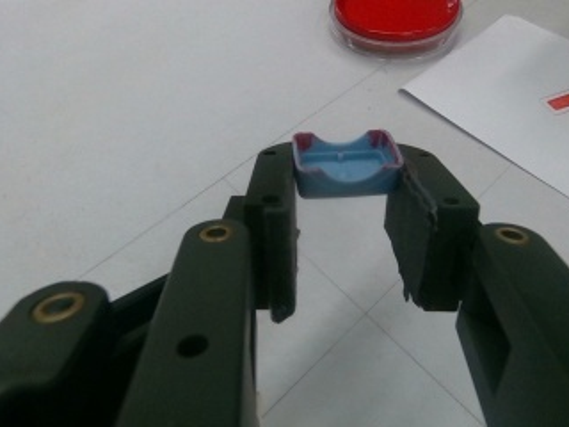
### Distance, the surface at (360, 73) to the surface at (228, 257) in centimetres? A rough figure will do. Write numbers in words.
Eighteen centimetres

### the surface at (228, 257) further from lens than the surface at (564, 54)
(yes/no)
No

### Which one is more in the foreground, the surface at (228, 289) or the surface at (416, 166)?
The surface at (228, 289)

